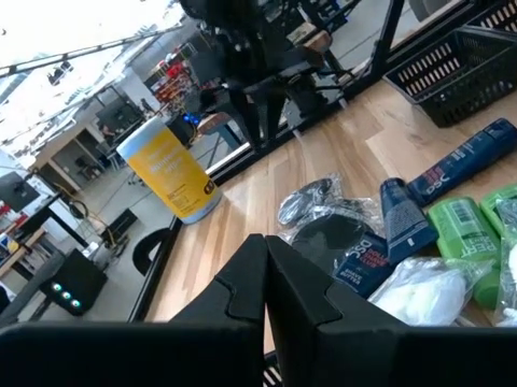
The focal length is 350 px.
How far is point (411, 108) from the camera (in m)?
0.511
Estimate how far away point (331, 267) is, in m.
0.339
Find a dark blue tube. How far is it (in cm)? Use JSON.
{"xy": [497, 140], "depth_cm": 31.5}
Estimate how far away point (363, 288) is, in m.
0.292
